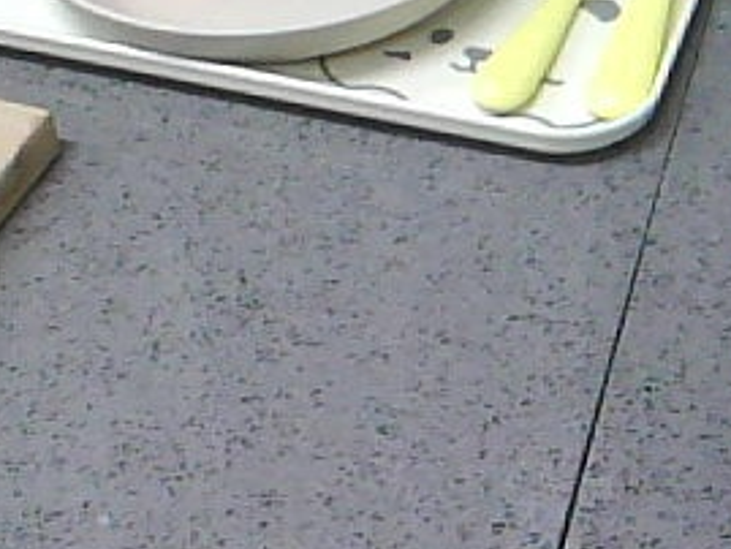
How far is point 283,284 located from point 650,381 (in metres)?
0.119

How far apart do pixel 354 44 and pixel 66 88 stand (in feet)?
0.360

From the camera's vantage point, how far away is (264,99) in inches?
19.76

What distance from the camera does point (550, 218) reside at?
1.457ft

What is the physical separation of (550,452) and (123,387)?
0.419 ft

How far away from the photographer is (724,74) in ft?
1.633

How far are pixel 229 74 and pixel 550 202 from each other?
12.8 centimetres

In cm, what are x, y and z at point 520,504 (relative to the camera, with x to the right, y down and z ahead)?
(4.2, 6.2, 35.9)

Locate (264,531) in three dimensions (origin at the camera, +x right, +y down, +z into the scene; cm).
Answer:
(-2.7, 6.9, 35.7)

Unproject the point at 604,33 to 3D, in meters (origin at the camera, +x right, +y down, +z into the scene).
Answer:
(0.090, -0.090, 0.514)

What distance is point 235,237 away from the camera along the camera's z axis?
0.444 meters

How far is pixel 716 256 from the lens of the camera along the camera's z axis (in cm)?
42.8

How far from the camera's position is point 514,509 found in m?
0.358

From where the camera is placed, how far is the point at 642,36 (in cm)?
49.8

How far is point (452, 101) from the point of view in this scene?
48.9 cm

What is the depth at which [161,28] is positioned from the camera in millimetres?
496
